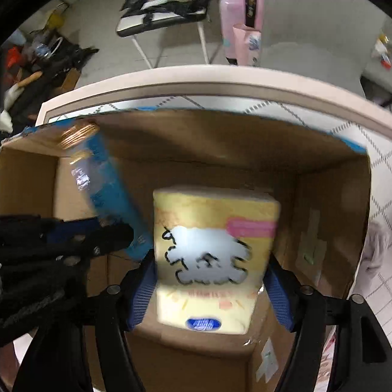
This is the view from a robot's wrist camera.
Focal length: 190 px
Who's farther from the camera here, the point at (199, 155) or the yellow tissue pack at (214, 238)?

The point at (199, 155).

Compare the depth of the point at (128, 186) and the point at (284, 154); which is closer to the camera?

The point at (284, 154).

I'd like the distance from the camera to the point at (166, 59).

~93.2 centimetres.

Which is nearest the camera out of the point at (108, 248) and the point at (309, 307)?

The point at (309, 307).

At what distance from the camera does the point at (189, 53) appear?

~90.2 centimetres.

